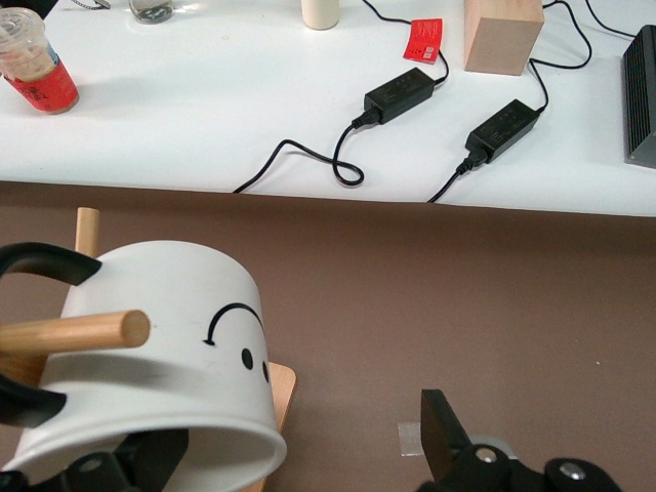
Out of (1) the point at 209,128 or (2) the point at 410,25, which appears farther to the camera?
(2) the point at 410,25

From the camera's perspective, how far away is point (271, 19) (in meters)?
0.735

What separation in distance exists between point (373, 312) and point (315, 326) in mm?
68

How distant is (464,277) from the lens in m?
0.469

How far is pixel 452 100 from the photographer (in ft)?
2.049

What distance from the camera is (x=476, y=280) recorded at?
0.467 m

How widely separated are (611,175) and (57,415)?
0.660 meters

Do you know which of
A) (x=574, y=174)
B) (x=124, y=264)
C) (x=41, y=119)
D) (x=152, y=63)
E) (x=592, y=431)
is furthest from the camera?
(x=152, y=63)

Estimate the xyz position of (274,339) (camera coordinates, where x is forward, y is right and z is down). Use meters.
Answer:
(0.435, -0.062, 0.098)

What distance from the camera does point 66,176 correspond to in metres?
0.560

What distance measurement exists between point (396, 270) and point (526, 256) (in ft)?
0.528

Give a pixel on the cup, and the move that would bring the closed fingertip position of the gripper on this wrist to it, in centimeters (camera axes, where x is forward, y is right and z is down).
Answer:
(173, 350), offset (-2.7, -4.4, -2.8)

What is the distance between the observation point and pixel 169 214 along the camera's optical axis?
0.519 metres

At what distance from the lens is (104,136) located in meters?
0.596

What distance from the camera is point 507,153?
1.876 feet

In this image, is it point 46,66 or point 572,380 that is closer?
point 572,380

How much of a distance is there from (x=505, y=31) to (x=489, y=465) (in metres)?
0.666

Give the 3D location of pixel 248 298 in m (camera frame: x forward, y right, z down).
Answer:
(0.177, -0.037, 0.022)
